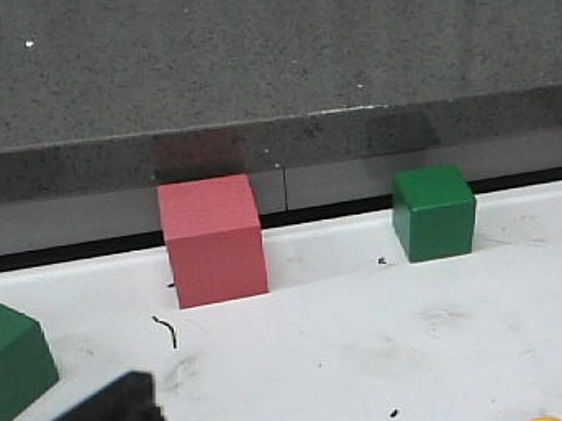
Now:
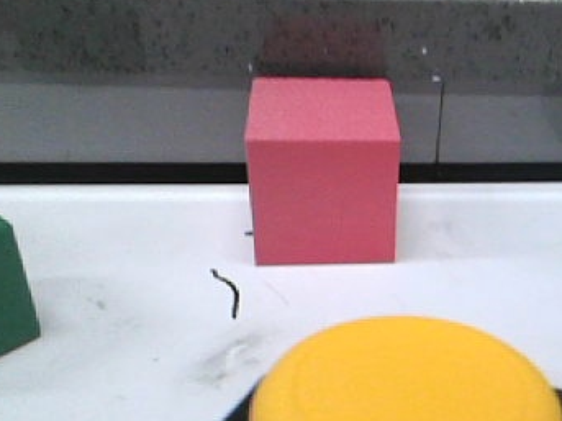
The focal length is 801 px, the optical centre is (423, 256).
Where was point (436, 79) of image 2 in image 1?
[277, 165]
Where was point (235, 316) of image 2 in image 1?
[175, 346]
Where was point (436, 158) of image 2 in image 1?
[286, 207]
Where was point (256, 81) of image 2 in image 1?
[159, 187]
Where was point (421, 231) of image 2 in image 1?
[283, 266]
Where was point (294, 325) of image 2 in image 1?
[212, 345]
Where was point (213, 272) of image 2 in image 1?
[154, 318]
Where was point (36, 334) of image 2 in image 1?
[57, 379]
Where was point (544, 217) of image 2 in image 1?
[361, 241]
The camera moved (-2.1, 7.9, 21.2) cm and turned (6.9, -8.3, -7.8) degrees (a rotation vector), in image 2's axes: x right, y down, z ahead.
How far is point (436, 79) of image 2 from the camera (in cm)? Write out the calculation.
Match in image 1: (277, 165)
Lens distortion: small
Corrected for the turn = (277, 165) rotated by (-6.9, 8.3, 7.8) degrees = (402, 252)
Parallax in y = 252 − 79 = 173 px
Pixels from centre = 252 − 256 = -4 px
Depth = (focal length × move down − pixels from centre × move ahead) ÷ parallax = (801 × 7.9 − (-4) × 21.2) ÷ 173 = (6327.9 − (-84.8)) ÷ 173 = 6412.7 ÷ 173 = 37.1 cm
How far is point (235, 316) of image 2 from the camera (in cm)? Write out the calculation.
Match in image 1: (175, 346)
Lens distortion: small
Corrected for the turn = (175, 346) rotated by (-6.9, 8.3, 7.8) degrees = (278, 414)
Parallax in y = 414 − 316 = 98 px
Pixels from centre = 414 − 256 = 158 px
Depth = (focal length × move down − pixels from centre × move ahead) ÷ parallax = (801 × 7.9 − 158 × 21.2) ÷ 98 = (6327.9 − 3349.6) ÷ 98 = 2978.3 ÷ 98 = 30.4 cm
